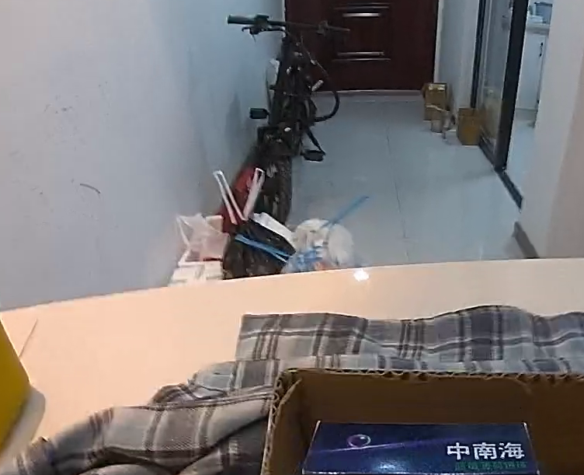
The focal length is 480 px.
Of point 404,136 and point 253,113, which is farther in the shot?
point 404,136

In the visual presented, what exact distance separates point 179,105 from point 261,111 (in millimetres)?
750

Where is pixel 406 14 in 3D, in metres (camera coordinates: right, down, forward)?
(0.784, -1.845, 3.517)

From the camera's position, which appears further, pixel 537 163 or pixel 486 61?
pixel 486 61

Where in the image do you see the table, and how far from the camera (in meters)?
(150, 333), 0.363 meters

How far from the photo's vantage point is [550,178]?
1.40 metres

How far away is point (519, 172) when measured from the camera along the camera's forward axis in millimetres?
2203

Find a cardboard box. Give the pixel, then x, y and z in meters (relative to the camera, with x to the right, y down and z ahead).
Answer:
(500,401), at (0.076, 0.060, 0.156)

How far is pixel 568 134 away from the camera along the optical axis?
49.36 inches

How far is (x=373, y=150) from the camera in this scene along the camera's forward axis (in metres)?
2.70

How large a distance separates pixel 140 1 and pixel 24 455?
1349mm

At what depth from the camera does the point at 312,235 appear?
4.974 ft

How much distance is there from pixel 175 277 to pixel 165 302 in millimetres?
1126

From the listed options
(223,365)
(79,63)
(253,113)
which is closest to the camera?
(223,365)

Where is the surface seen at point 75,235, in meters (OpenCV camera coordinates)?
(-0.485, -0.030, 0.992)

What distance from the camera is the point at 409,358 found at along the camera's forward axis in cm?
29.6

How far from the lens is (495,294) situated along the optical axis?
349 millimetres

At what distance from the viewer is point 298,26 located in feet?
6.03

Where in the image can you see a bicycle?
(293, 91)

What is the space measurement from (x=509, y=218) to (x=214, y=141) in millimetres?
1310
